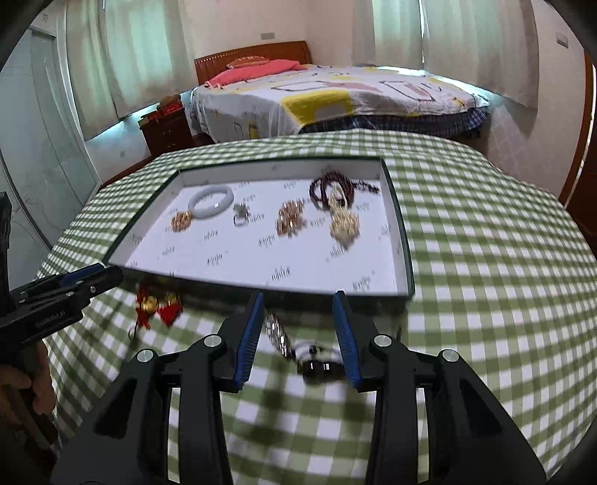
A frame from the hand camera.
What is the distance between the shallow white-lined tray located at (400, 239) and the spot at pixel (474, 144), measured point to point?
Measured point to point, the shallow white-lined tray located at (400, 239) and the spot at pixel (474, 144) are 66.6 in apart.
Compare the depth of the silver-banded watch located at (299, 347) and the shallow white-lined tray located at (400, 239); which is closer to the camera?
In this photo, of the silver-banded watch located at (299, 347) and the shallow white-lined tray located at (400, 239), the one closer to the camera is the silver-banded watch.
How far off is the spot at pixel (474, 144) from whoever took this picture?
The z-distance from the camera to the spot at pixel (474, 144) is 46.7 in.
